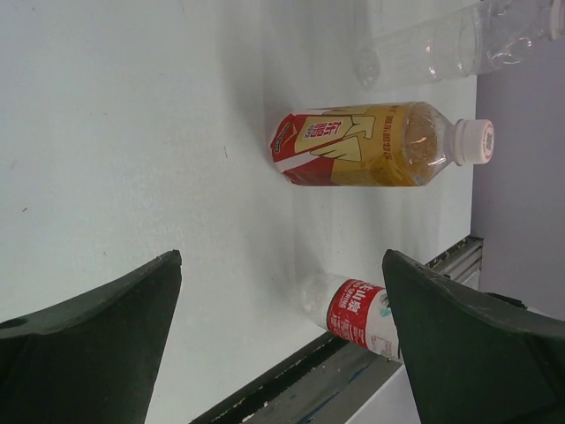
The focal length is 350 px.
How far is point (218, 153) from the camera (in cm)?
30.3
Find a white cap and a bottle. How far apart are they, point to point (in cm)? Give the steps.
White cap: pixel (473, 145), depth ≈ 22.8 cm
Bottle: pixel (397, 145), depth ≈ 24.9 cm
Offset in the image plane ≈ 4.4 cm
Depth offset = 24.9 - 22.8 = 2.1 cm
Distance = sqrt(offset in the image plane^2 + depth offset^2) = sqrt(4.4^2 + 2.1^2) = 4.9 cm
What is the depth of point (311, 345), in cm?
42.2
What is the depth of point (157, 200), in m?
0.270
